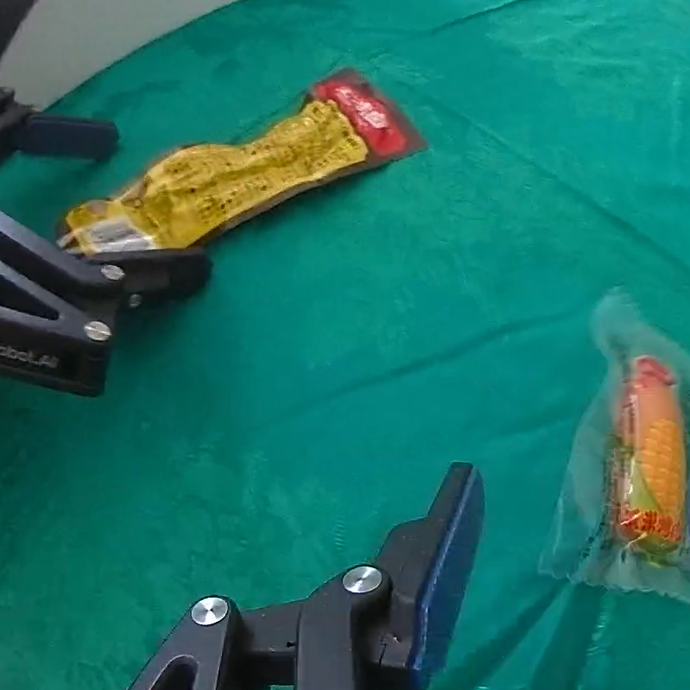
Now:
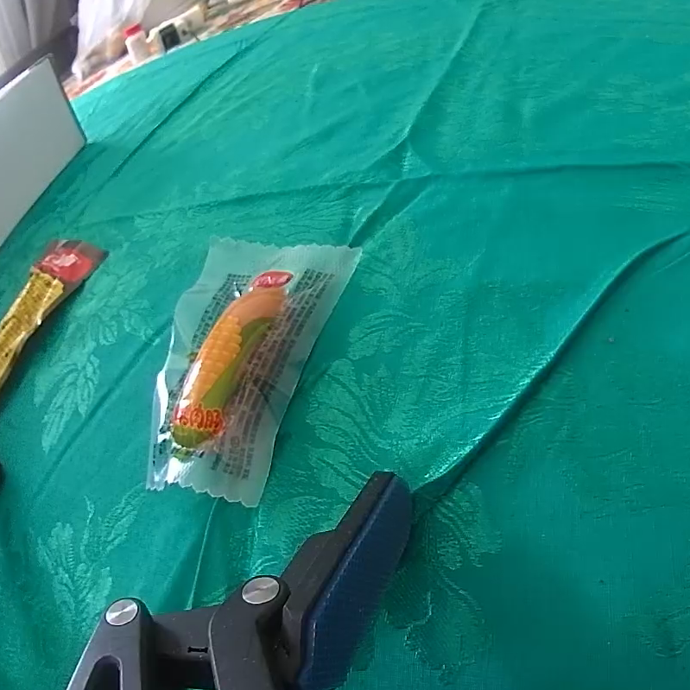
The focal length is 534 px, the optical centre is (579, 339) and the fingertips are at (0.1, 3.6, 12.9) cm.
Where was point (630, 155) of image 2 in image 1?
out of view
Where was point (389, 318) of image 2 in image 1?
out of view
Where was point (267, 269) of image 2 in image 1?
[649, 352]
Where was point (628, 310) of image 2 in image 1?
out of view
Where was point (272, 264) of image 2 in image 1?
[653, 350]
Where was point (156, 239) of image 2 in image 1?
[502, 184]
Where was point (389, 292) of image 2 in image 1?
out of view
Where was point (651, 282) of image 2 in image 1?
out of view
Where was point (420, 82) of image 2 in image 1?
out of view
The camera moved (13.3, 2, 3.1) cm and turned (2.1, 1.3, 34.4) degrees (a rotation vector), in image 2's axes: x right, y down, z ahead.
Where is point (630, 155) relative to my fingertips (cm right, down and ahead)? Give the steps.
Same point in image 1: out of view, so can't triangulate
Depth ≈ 20.2 cm
Right of the camera ≈ 2.0 cm
Down from the camera ≈ -7.3 cm
From the fingertips = (right, down, depth) − fingertips = (2.0, -7.3, 20.2) − (0.1, 3.6, 12.9) = (1.9, -10.9, 7.3) cm
Would the fingertips close on that exact spot? no
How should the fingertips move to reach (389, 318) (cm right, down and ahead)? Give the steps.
Same point in image 1: out of view, so can't triangulate
Depth ≈ 15.2 cm
Right of the camera ≈ -5.7 cm
Down from the camera ≈ -0.6 cm
From the fingertips = (right, down, depth) − fingertips = (-5.7, -0.6, 15.2) − (0.1, 3.6, 12.9) = (-5.8, -4.2, 2.3) cm
Would the fingertips close on that exact spot? no
